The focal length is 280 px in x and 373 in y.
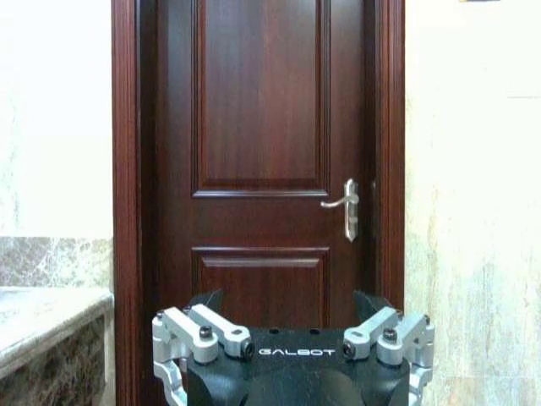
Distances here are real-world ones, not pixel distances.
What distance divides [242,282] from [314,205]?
30.1 centimetres

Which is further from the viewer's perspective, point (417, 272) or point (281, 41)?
point (281, 41)

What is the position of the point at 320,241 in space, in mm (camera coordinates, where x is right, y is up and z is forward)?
(148, -83, 888)

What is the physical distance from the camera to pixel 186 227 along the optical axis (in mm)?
890

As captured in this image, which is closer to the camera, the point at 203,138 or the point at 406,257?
the point at 406,257

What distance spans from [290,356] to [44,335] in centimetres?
63.6

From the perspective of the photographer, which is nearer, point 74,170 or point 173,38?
point 74,170

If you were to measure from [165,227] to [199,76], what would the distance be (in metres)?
0.387

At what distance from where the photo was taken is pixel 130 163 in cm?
77.7

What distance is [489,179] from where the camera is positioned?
778 mm

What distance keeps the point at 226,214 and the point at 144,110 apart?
13.32 inches

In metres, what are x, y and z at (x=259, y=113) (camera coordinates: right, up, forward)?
(-0.052, 0.228, 0.889)

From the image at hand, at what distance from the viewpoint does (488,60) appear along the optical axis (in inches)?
30.62

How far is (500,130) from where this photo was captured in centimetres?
77.8

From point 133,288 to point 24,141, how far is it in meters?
0.465

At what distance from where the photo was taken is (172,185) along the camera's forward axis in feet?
2.918

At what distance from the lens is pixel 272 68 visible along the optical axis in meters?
0.887

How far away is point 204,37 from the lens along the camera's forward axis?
88.8 cm

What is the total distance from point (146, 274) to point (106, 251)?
0.395 ft

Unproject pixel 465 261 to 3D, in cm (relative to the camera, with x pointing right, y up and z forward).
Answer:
(54.5, -11.7, 77.9)

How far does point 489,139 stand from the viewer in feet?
2.554
